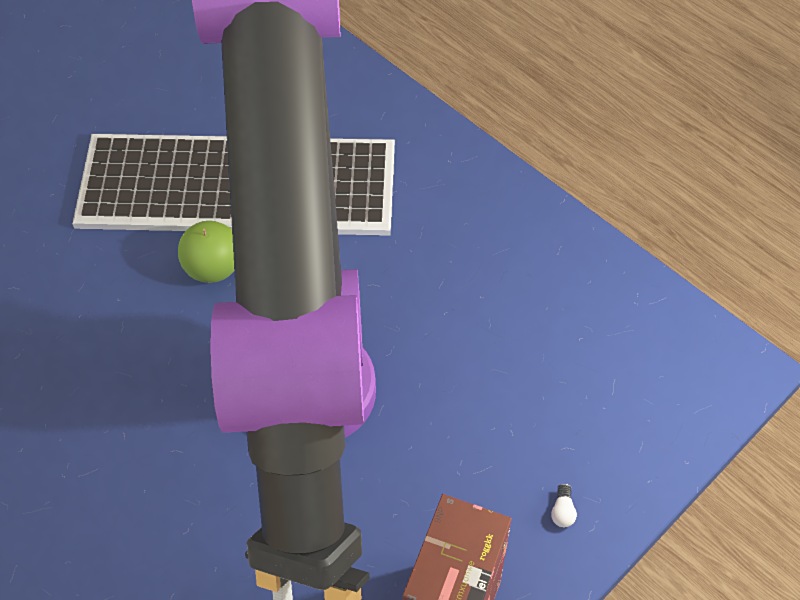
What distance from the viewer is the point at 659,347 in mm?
1296

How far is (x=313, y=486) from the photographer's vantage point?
0.868 meters

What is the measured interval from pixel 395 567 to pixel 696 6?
5.833ft

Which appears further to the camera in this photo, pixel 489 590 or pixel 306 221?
pixel 489 590

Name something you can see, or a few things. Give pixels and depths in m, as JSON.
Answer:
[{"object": "keyboard", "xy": [199, 183], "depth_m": 1.398}]

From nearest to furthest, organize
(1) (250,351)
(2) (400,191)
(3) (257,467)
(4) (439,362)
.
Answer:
(1) (250,351)
(3) (257,467)
(4) (439,362)
(2) (400,191)

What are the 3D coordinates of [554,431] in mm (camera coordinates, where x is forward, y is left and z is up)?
(1246, -157, -134)

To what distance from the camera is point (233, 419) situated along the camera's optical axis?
0.832m

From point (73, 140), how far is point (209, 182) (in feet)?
0.618

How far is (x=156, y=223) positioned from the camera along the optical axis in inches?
54.05

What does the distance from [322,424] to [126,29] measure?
0.872 meters

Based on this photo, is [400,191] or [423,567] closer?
[423,567]

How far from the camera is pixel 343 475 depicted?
4.011ft

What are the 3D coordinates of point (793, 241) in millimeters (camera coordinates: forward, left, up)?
(2263, -728, 108)

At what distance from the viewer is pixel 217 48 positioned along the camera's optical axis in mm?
1531

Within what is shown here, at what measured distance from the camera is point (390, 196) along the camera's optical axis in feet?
4.557

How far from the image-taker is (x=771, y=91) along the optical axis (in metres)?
2.456

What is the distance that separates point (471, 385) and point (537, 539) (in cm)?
17.9
